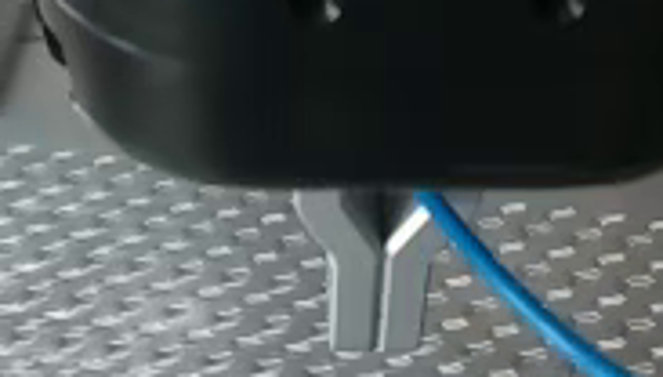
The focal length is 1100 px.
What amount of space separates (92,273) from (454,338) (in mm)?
151

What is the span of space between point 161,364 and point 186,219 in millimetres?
69

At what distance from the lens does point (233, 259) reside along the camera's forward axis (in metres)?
0.454

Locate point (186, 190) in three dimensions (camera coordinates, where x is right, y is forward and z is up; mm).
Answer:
(-63, 476, -1)

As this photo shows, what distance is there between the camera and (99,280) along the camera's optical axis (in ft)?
1.476

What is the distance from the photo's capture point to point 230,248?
0.457 meters

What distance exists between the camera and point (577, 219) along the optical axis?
0.461m

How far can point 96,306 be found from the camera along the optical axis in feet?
1.452

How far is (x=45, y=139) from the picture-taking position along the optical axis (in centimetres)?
49.5

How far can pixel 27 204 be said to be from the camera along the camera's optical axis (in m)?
0.474

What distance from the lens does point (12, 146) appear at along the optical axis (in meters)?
0.493

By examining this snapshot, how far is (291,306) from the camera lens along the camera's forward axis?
1.444ft

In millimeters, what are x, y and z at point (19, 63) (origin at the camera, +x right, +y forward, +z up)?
(-147, 522, 59)

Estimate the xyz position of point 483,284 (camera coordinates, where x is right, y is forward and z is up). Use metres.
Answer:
(0.061, 0.443, -0.039)
